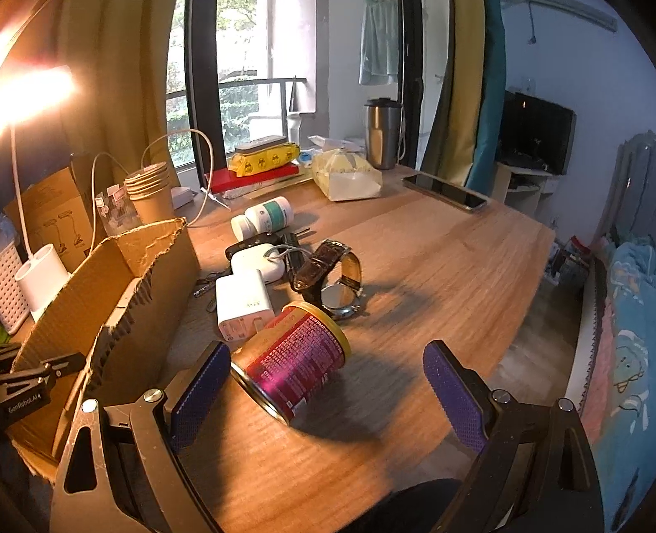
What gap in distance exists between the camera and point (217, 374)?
0.094m

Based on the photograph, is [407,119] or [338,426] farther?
[407,119]

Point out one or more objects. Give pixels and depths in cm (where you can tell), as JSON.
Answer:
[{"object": "white charger", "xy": [242, 305], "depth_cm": 19.9}, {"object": "phone", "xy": [444, 190], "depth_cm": 43.7}, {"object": "wristwatch", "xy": [330, 280]}, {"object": "pill bottle", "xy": [263, 215], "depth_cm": 31.2}, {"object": "white case", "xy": [259, 263], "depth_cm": 25.2}]

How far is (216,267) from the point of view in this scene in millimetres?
286

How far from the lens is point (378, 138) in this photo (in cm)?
52.2

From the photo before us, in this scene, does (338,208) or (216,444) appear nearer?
(216,444)

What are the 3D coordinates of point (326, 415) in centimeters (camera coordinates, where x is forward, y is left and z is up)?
(15.1, 0.1, -9.9)

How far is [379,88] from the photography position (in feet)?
6.769

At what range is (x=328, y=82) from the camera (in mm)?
1900

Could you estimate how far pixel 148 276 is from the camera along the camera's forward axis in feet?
0.551

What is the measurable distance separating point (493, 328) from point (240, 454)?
23.1 cm

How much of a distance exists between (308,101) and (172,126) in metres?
1.284

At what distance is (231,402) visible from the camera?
6.16 inches

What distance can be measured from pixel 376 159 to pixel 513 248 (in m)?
0.370

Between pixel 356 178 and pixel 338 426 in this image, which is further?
pixel 356 178

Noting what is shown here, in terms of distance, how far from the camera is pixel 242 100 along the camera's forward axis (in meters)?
1.953

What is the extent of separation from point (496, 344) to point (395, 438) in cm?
12.3

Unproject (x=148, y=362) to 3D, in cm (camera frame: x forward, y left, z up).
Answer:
(15.5, 14.0, -7.4)
